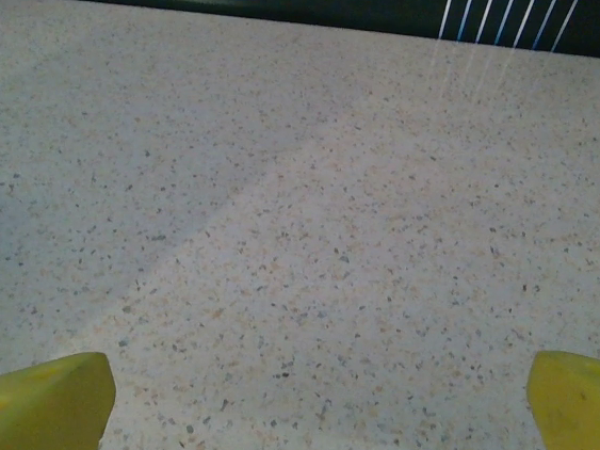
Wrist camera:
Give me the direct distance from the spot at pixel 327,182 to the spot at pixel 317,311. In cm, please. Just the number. 9.1
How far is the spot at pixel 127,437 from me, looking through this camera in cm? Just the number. 16.5
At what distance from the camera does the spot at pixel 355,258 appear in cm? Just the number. 22.4
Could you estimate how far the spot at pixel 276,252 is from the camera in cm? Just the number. 22.6
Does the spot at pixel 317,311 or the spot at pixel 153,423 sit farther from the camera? spot at pixel 317,311
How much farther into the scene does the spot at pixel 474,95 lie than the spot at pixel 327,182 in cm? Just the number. 7.3
